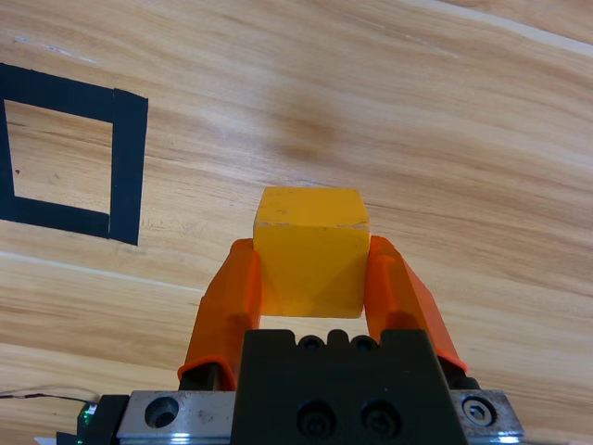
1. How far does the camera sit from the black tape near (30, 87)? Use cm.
Around 20.8 cm
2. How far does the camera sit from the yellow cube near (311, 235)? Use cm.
Around 12.6 cm
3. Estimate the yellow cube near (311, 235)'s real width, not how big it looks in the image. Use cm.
Around 3.9 cm
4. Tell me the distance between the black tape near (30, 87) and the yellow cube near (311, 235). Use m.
Around 0.198 m
